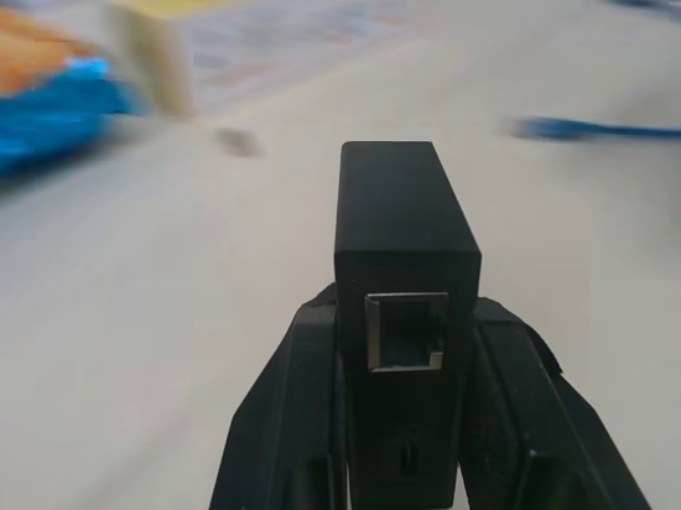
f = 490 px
measured depth of the small black box at pixel (404,322): 7 cm
straight-line distance pixel (406,489) to the small black box at pixel (404,322): 3 cm
pixel (406,489) or pixel (295,1) in front: pixel (406,489)
dist pixel (295,1) to pixel (473,449): 34 cm
camera depth of pixel (326,338): 8 cm
pixel (357,203) z-depth: 8 cm
estimated 3D distance, pixel (326,338) to pixel (435,315): 2 cm
